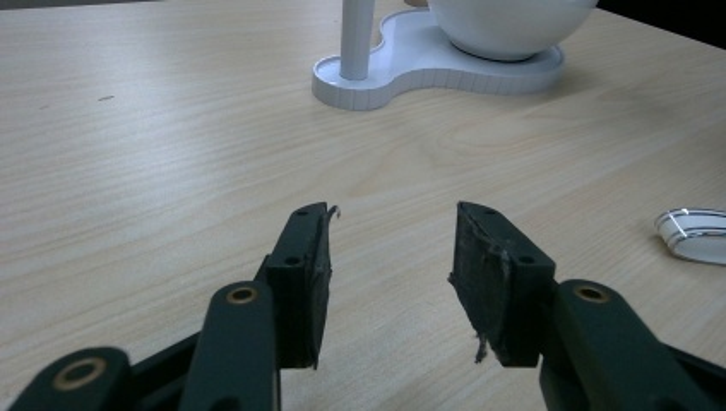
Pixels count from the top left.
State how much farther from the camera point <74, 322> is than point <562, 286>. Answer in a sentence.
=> Measured from the camera, point <74, 322> sits behind point <562, 286> by 5.8 centimetres.
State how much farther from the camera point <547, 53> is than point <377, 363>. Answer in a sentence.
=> Measured from the camera, point <547, 53> sits behind point <377, 363> by 19.6 centimetres.
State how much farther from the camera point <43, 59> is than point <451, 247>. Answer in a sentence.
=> Measured from the camera, point <43, 59> sits behind point <451, 247> by 9.6 centimetres.
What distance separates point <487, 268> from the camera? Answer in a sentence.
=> The range from the camera to point <487, 268> is 8.2 centimetres.
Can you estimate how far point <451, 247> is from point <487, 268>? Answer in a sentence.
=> Measured point to point, point <487, 268> and point <451, 247> are 8.8 centimetres apart.
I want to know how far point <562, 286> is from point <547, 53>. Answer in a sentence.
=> Between point <562, 286> and point <547, 53>, the distance is 31.8 centimetres.
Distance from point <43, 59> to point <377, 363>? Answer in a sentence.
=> The distance separating point <377, 363> and point <43, 59> is roughly 31.5 centimetres.
